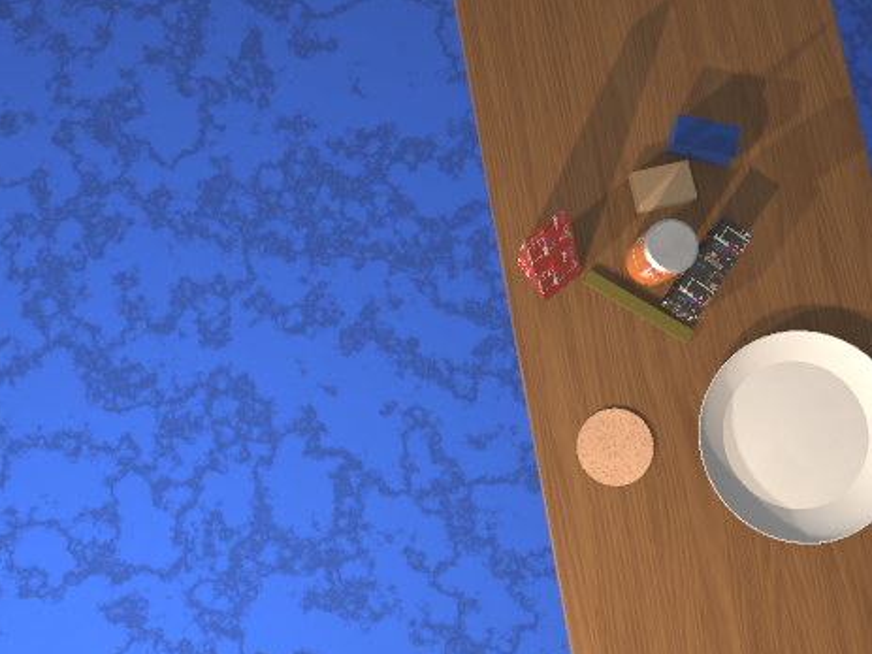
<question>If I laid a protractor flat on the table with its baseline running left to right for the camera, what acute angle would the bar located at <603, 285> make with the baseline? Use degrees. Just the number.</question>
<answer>31</answer>
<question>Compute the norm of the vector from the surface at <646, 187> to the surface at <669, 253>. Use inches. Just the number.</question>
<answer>5.5</answer>
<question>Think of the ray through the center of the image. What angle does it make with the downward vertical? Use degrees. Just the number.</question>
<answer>5</answer>
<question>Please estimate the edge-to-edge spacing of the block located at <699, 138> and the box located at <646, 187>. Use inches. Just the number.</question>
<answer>0.4</answer>
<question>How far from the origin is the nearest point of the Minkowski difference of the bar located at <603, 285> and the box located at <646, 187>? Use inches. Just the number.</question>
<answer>4.0</answer>
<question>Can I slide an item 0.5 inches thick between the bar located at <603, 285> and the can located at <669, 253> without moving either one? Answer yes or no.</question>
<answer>yes</answer>
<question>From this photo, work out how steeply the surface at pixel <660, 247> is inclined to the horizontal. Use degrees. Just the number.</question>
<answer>1</answer>
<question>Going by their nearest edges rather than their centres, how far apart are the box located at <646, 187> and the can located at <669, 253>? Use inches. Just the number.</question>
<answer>1.3</answer>
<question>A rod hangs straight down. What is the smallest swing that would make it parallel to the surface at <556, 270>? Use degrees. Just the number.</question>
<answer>19</answer>
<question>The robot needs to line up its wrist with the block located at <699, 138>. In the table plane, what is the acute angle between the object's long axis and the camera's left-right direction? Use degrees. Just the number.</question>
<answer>13</answer>
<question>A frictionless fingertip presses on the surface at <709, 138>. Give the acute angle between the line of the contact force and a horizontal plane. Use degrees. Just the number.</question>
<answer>90</answer>
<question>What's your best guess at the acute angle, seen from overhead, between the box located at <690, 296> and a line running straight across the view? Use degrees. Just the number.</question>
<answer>55</answer>
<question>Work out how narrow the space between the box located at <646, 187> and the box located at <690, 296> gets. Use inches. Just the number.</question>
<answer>1.6</answer>
